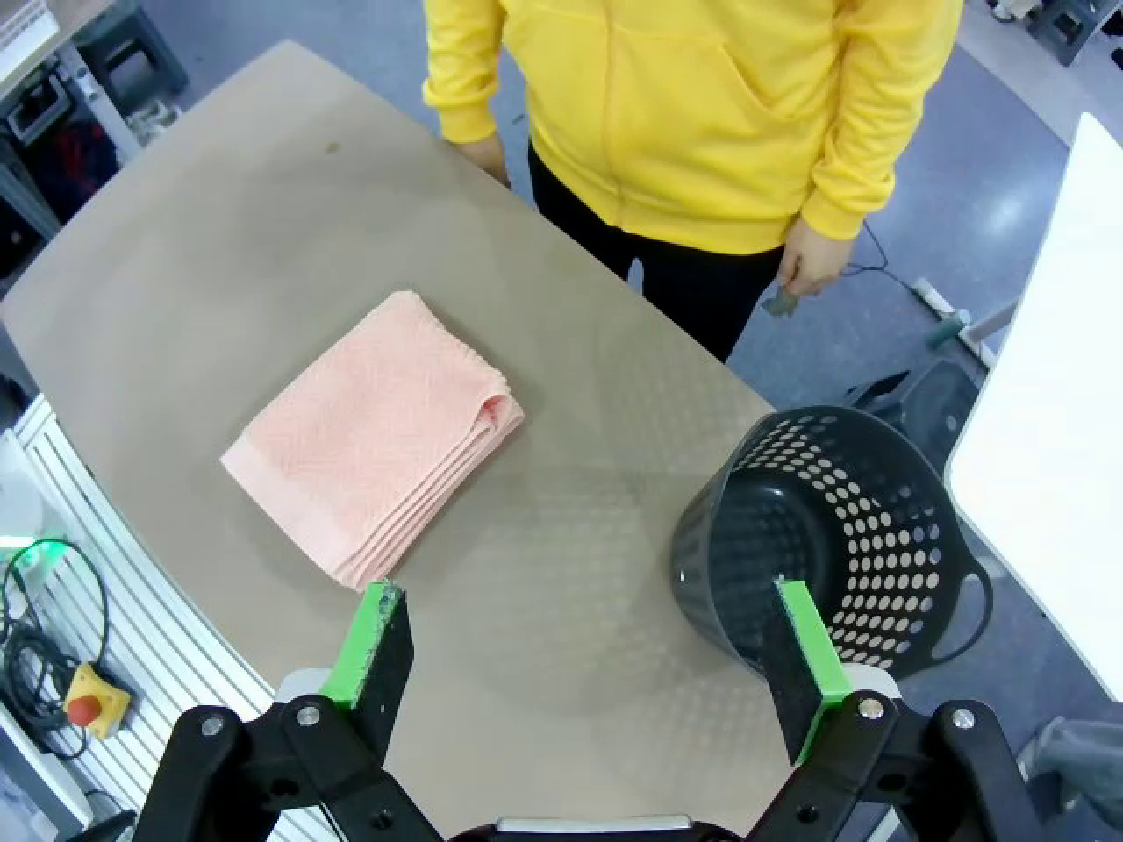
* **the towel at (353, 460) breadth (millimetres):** 254
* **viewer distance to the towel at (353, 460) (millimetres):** 589
